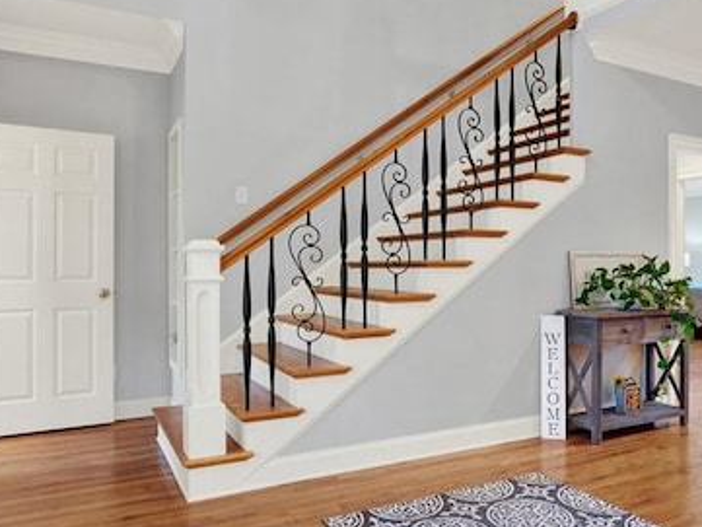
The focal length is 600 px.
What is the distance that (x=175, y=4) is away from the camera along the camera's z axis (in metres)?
4.14

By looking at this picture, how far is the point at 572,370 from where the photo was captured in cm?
383

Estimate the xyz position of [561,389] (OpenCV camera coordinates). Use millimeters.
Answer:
(1353, 808, 3696)

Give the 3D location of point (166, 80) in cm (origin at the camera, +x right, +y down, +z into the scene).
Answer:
(-140, -142, 486)

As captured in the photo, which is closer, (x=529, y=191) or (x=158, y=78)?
(x=529, y=191)

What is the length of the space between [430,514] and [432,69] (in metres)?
3.55

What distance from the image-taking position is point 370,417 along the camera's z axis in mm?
3311

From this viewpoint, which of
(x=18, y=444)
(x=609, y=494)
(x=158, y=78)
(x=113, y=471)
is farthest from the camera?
(x=158, y=78)

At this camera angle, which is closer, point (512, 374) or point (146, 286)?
point (512, 374)

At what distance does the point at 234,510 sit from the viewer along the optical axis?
9.26ft

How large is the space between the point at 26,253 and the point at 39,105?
1064 mm

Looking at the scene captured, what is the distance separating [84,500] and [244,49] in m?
2.95

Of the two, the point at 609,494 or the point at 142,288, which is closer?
the point at 609,494

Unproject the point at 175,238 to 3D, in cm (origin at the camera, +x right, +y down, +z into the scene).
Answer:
(-128, -19, 468)

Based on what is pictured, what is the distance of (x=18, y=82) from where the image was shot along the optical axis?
4479mm

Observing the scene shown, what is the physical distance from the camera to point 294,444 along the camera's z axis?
315 centimetres

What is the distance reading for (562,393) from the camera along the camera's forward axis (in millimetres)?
3700

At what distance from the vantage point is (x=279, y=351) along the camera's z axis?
152 inches

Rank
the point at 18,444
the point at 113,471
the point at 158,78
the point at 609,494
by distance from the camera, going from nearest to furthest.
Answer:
the point at 609,494 < the point at 113,471 < the point at 18,444 < the point at 158,78

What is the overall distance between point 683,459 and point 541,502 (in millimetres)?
1145

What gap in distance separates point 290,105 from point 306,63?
0.35 meters

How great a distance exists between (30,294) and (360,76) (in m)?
2.79

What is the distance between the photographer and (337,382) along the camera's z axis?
3214 millimetres
